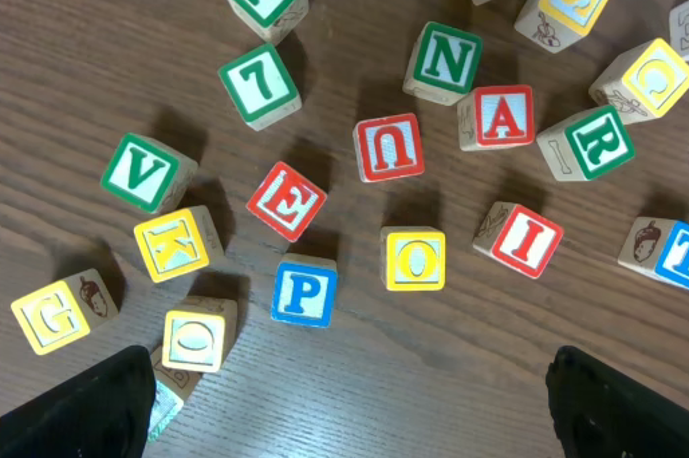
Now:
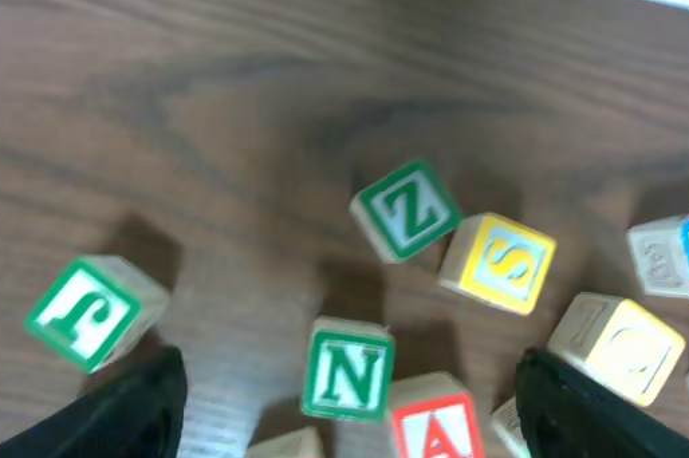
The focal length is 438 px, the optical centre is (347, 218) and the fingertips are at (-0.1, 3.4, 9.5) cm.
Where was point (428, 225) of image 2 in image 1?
out of view
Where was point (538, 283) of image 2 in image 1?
[595, 16]
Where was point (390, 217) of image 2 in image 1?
out of view
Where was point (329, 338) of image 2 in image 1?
[436, 30]
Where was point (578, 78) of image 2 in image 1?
out of view
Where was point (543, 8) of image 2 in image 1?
out of view
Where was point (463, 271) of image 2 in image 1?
out of view
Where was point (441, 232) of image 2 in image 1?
out of view
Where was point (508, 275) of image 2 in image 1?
[575, 4]
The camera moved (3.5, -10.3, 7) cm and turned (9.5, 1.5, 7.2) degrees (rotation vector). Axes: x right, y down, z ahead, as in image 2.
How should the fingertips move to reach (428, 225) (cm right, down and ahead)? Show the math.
Same point in image 1: out of view, so can't triangulate
Depth ≈ 16.1 cm
Right of the camera = (x - centre x) · depth / focal length = (428 - 347) · 16.1 / 438 = 3.0 cm
Down from the camera = (y - centre y) · depth / focal length = (225 - 218) · 16.1 / 438 = 0.3 cm
Offset = (right, down, depth) - fingertips = (3.0, 0.3, 16.1) - (-0.1, 3.4, 9.5) = (3.1, -3.1, 6.6) cm
Would closing now pinch that exact spot? no
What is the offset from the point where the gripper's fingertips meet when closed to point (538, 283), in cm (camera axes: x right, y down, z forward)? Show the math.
Same point in image 1: (595, 16)
Lens distortion: small
Without the rotation = (595, 16) rotated by (-9.5, -1.5, -7.2) degrees = (544, 74)
Shift in y = 74 - 283 = -209 px
Pixels from centre = 74 - 218 = -144 px
Depth = (focal length · move down - pixels from centre · move ahead) / shift = (438 · (-10.3) - (-144) · 7) / (-209) = (-4511.4 - (-1008)) / (-209) = -3503.4 / (-209) = 16.8 cm
Right of the camera = (x - centre x) · depth / focal length = (538 - 347) · 16.8 / 438 = 7.3 cm
Down from the camera = (y - centre y) · depth / focal length = (283 - 218) · 16.8 / 438 = 2.5 cm
Offset = (right, down, depth) - fingertips = (7.3, 2.5, 16.8) - (-0.1, 3.4, 9.5) = (7.4, -0.9, 7.3) cm
Would closing now pinch that exact spot? no
